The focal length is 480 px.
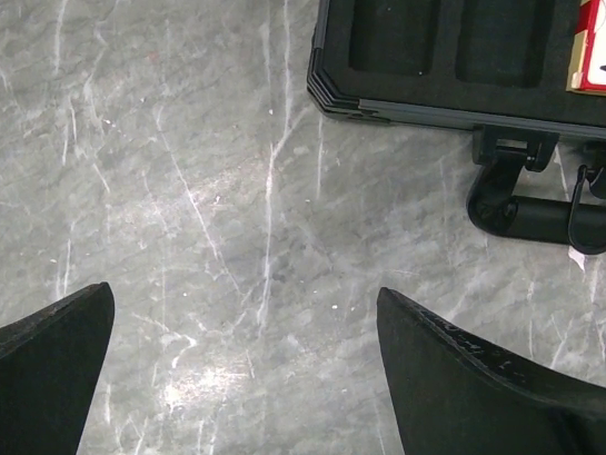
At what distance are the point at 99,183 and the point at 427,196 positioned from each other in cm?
20.4

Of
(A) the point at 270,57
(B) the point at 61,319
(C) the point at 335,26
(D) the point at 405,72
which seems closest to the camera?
(B) the point at 61,319

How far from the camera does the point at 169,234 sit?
298 mm

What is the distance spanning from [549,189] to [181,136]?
0.221 m

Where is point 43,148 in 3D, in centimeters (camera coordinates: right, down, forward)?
(-16.5, -5.0, 29.2)

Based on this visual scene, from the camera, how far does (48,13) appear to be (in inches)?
11.23

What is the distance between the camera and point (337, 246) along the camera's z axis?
30.0cm

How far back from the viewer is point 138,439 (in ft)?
1.018

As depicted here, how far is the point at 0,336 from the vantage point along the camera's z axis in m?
0.093

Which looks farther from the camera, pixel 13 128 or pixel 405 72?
pixel 13 128

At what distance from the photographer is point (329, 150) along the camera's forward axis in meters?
0.295

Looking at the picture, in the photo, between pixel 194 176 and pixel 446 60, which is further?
pixel 194 176

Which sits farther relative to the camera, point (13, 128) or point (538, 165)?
point (13, 128)

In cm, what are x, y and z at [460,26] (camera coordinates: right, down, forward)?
(8.0, -10.3, 25.4)

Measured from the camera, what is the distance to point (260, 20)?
0.943ft

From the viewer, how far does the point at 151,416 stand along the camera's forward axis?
1.014 ft

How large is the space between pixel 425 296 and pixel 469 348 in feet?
0.690

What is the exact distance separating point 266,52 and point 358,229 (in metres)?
0.120

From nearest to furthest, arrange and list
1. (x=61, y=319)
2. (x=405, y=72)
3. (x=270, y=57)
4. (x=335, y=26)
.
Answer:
1. (x=61, y=319)
2. (x=335, y=26)
3. (x=405, y=72)
4. (x=270, y=57)

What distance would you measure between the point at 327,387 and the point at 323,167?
14.0cm

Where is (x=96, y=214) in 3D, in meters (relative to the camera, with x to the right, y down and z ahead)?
(-0.132, -0.009, 0.297)

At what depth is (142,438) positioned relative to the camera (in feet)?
1.018

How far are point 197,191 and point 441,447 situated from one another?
0.230 meters
